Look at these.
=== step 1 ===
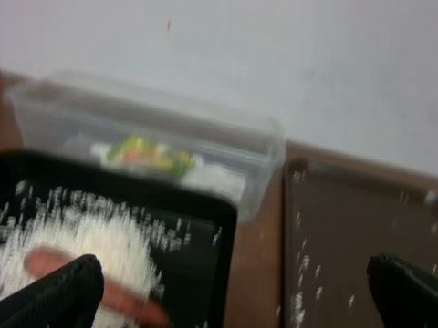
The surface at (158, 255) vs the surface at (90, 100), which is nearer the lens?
surface at (158, 255)
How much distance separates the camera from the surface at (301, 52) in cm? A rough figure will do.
54
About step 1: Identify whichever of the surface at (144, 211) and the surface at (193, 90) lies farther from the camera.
surface at (193, 90)
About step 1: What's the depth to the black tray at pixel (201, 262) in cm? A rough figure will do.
30
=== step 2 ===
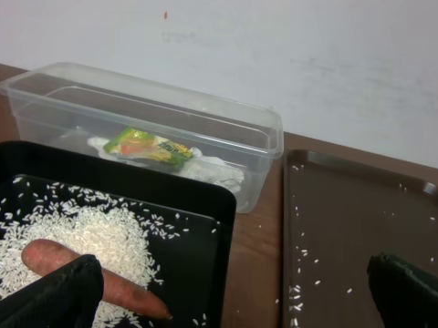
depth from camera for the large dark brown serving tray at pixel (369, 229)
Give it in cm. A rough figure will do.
38
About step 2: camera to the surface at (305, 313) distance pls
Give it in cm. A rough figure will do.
26
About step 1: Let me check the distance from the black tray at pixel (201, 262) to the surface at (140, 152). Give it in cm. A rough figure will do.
14
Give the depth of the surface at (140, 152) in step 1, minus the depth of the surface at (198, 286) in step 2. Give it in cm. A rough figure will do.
6
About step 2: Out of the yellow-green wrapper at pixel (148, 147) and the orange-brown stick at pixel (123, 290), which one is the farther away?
yellow-green wrapper
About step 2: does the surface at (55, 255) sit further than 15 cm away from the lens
Yes
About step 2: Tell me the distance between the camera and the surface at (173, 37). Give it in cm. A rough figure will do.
56
